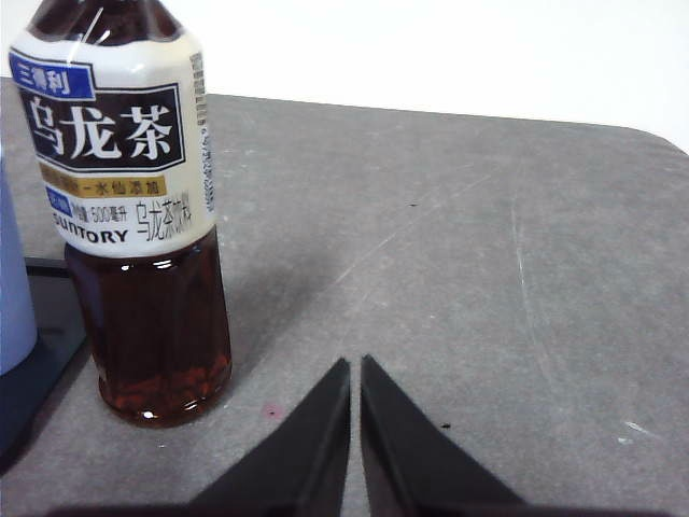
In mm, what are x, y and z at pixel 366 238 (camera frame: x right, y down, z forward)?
(11, -15, 398)

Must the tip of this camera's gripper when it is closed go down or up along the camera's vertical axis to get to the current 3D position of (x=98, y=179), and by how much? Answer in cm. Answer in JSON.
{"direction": "up", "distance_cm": 5.6}

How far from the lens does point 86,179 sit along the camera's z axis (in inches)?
6.47

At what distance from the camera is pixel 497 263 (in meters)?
0.383

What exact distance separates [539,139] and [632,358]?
1.351 feet

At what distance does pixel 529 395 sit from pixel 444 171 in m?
0.304

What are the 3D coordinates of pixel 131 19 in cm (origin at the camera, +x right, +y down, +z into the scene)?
(-7.0, -7.5, 15.3)

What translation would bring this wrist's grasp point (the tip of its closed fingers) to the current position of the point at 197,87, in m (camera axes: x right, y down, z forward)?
(-0.056, -0.089, 0.049)

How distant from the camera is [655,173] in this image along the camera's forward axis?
1.881ft

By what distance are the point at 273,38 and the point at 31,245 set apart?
0.428 m

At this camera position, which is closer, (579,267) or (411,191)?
(579,267)

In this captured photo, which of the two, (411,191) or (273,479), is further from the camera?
(411,191)

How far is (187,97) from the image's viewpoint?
16.7cm

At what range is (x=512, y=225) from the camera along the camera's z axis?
43.7cm

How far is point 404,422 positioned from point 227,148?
1.598 ft

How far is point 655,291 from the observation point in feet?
1.213

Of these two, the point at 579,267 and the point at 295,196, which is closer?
the point at 579,267

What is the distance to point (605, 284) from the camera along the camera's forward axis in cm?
37.1

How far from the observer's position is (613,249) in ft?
1.366

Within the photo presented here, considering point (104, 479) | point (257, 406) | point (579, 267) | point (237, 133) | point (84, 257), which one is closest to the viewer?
point (84, 257)

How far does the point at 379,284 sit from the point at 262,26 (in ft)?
1.495

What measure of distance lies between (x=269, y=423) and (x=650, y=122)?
69.8 cm

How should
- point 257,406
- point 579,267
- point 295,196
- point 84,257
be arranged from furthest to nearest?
point 295,196 > point 579,267 > point 257,406 > point 84,257

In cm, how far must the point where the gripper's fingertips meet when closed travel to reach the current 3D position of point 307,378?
15.4

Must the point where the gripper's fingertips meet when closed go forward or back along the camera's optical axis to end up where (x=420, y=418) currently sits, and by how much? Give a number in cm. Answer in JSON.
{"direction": "back", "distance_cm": 3.4}

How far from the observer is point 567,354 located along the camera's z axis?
0.304 m

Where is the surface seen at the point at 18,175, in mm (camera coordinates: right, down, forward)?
(-296, -73, 432)
